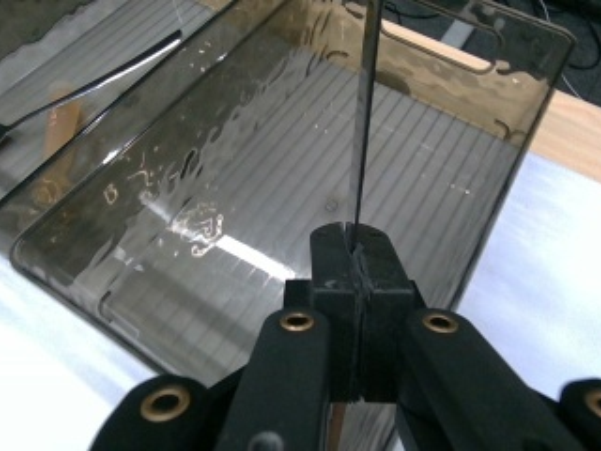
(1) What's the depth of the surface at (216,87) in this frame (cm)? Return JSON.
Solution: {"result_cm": 21.8}
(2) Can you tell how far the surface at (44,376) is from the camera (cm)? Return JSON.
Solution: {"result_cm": 20.6}
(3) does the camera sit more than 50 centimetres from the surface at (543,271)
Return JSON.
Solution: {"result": false}
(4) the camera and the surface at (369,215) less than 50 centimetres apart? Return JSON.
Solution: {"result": true}
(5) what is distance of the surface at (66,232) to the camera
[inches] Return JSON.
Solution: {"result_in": 6.9}
